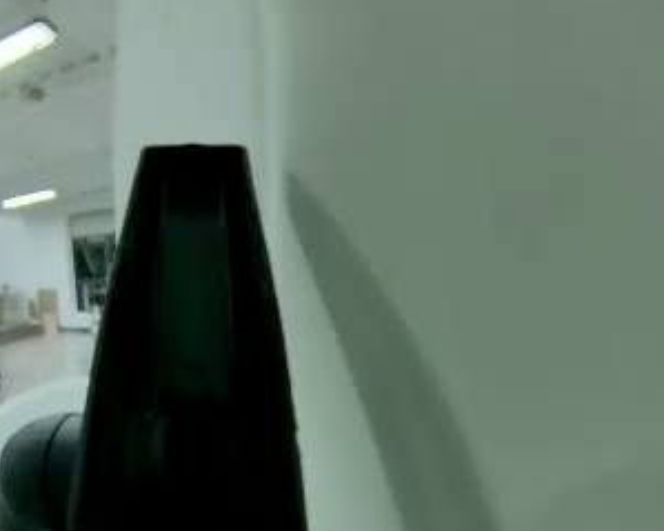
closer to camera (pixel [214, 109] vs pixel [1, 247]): pixel [214, 109]
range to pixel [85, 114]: 3.16 meters
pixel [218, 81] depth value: 0.37 meters
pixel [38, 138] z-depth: 3.23 meters
